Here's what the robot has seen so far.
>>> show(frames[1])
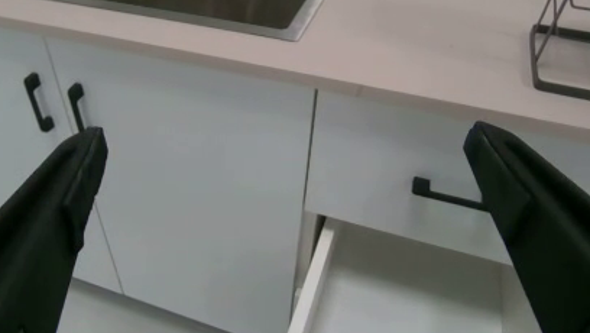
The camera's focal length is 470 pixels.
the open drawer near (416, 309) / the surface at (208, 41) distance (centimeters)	52.8
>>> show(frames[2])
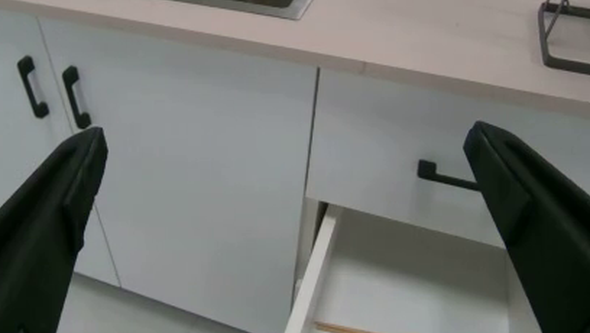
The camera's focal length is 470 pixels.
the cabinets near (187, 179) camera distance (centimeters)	69.9
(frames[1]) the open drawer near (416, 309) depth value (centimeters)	77.9
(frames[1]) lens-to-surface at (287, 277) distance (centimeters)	78.6
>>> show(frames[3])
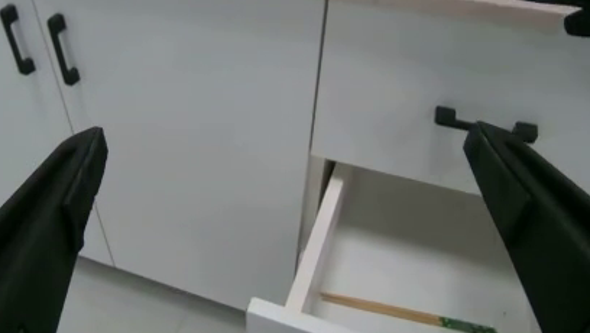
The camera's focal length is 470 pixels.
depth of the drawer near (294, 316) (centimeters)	45.2
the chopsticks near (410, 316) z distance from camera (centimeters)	65.7
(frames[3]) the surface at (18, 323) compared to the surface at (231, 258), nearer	surface at (18, 323)
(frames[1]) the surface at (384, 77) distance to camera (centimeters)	52.5
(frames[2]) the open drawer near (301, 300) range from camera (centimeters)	59.1
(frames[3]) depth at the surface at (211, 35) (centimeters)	53.6
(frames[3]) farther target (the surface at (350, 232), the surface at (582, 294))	surface at (350, 232)
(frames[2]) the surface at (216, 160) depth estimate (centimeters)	65.9
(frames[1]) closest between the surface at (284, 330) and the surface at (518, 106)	surface at (518, 106)
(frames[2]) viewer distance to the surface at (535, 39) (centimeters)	55.8
